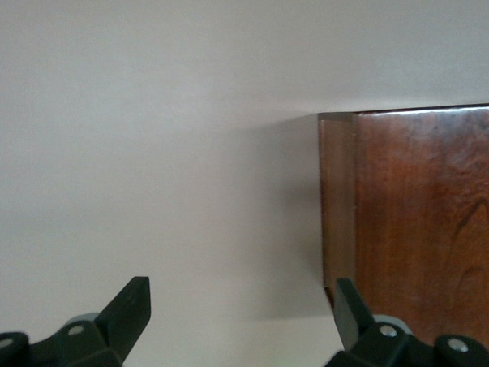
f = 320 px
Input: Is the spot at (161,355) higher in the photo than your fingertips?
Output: no
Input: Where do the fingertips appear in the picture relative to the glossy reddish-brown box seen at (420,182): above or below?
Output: below
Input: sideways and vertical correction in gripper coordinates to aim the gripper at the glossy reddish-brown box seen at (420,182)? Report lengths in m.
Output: right by 0.200 meters and up by 0.036 meters
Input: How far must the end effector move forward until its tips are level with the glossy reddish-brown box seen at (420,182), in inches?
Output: 8.5 inches
